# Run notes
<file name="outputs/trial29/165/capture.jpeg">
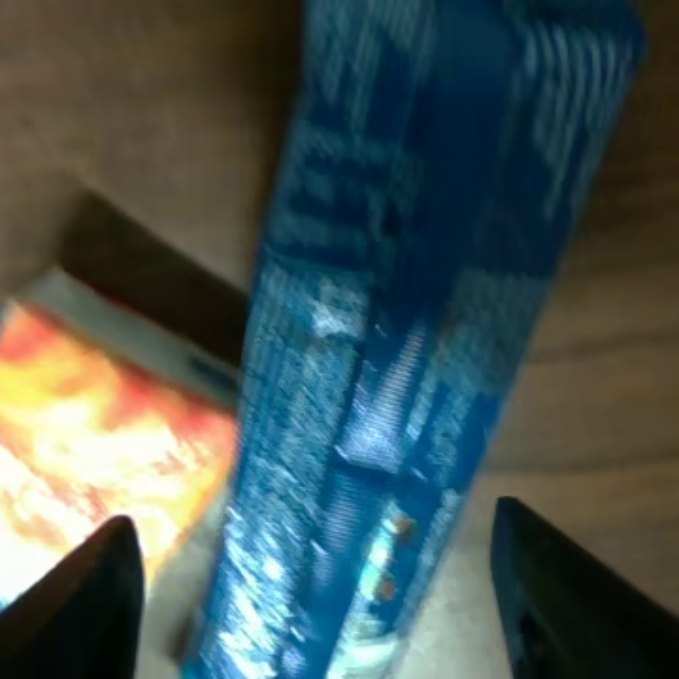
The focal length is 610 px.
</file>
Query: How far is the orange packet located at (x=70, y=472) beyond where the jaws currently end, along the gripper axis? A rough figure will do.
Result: It's 3 cm.
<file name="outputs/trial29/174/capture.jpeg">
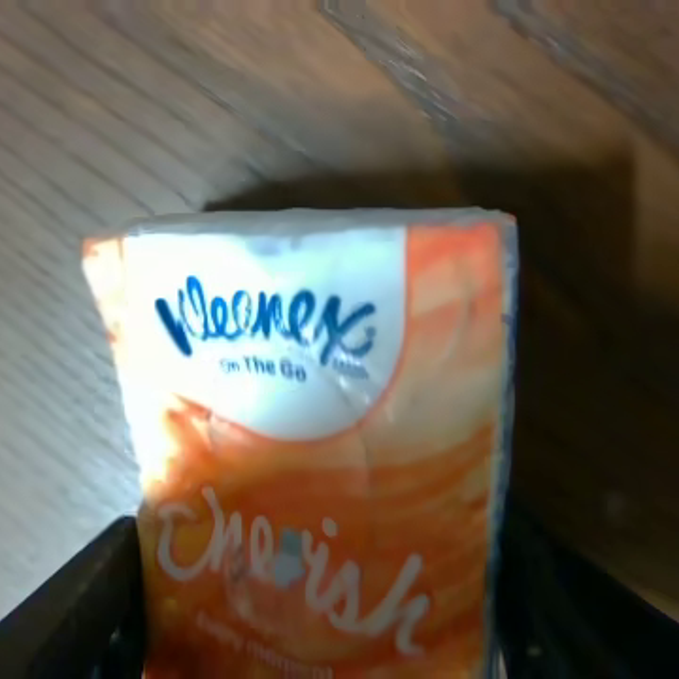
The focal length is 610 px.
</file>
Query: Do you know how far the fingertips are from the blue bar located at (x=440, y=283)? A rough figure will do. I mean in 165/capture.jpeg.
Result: I'd put it at 5 cm.
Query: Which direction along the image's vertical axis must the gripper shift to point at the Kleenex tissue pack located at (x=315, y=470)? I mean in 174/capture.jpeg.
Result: Direction: up.
